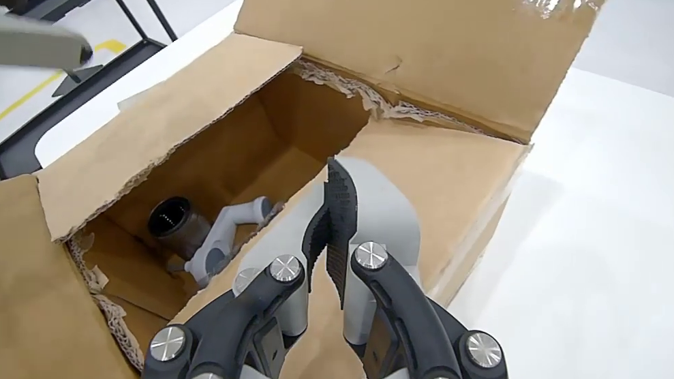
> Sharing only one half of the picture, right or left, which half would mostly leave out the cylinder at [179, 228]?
Right.
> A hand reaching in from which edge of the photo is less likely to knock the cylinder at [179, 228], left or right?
Right.
